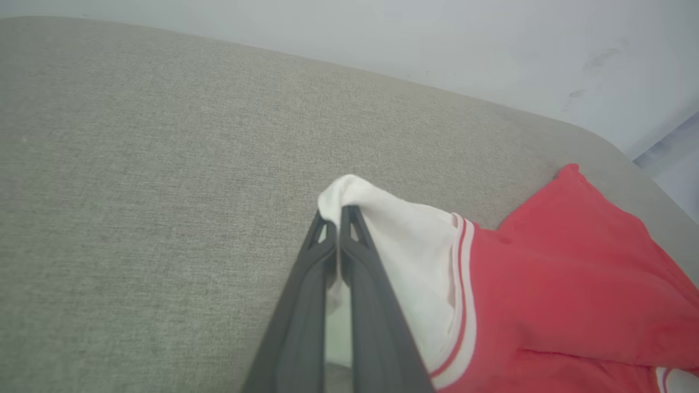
### What distance is the surface at (572, 139) from the camera at?
A) 29.9 inches B) 51.7 inches C) 10.0 inches D) 17.3 inches
D

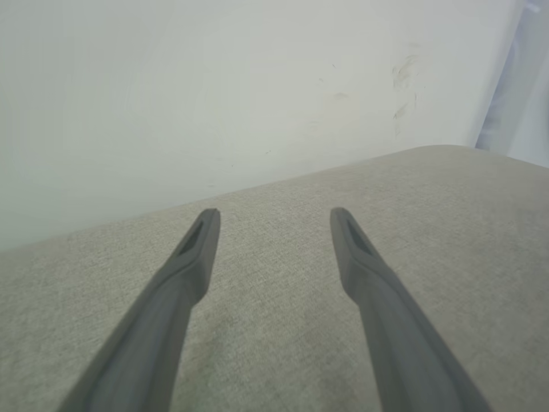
### What distance is the surface at (453, 77) from the camera at?
A) 27.2 inches B) 7.3 inches C) 14.1 inches
A

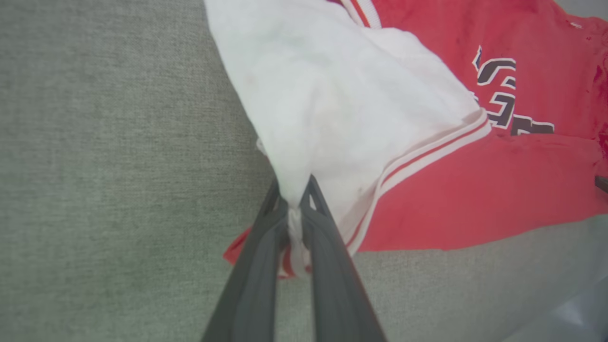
### What distance is the surface at (81, 165) from the camera at?
A) 7.8 inches B) 3.9 inches C) 2.0 inches D) 15.6 inches
B

